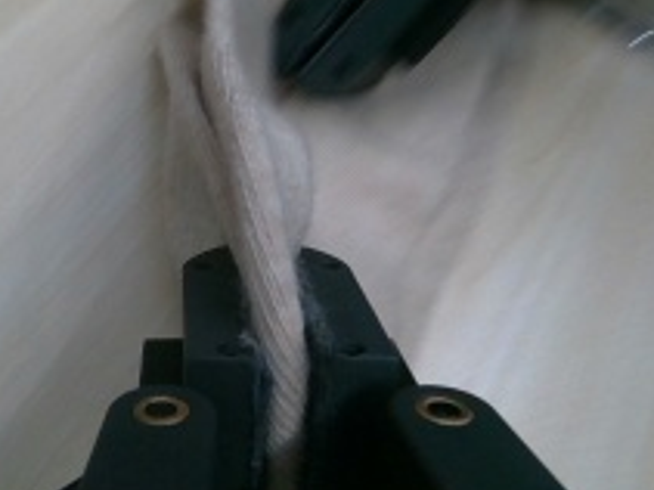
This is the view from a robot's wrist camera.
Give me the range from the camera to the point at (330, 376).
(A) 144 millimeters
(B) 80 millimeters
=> B
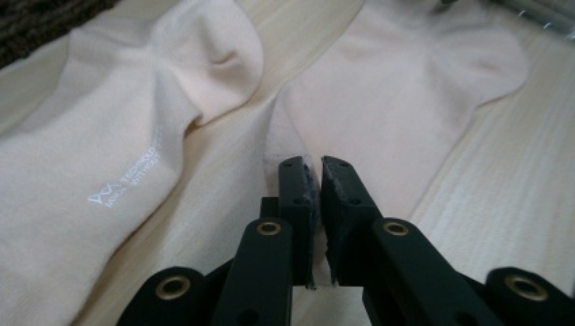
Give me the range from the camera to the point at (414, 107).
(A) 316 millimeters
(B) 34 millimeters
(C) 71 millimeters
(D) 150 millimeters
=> D
